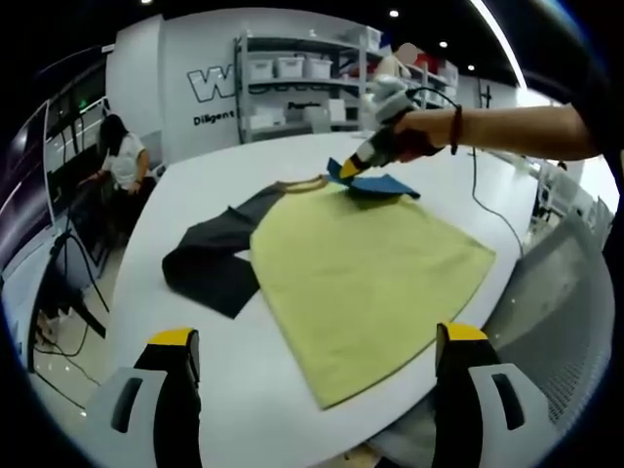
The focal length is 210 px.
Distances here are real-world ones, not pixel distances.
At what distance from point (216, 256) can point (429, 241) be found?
0.341 m

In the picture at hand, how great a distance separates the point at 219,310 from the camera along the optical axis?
0.215 m

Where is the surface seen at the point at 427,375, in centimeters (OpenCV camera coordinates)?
(10.9, 13.8, 14.5)

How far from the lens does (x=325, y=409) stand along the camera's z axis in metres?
0.131

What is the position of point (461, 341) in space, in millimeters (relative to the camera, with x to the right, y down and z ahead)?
(67, 50, 69)

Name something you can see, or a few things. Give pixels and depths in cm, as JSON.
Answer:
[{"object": "white table", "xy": [244, 390], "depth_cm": 14.2}]

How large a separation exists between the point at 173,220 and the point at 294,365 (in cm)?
39.9

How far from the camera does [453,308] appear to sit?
0.205 meters

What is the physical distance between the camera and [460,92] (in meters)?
3.551

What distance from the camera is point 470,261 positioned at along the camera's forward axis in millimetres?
269

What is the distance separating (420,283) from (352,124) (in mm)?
2661

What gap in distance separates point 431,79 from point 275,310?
4.938 meters

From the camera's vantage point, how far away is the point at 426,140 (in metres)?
0.250

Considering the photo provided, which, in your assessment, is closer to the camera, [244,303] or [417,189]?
[244,303]

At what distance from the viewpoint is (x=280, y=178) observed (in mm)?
543

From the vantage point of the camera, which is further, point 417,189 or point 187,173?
point 187,173

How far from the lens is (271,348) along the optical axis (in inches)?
7.15
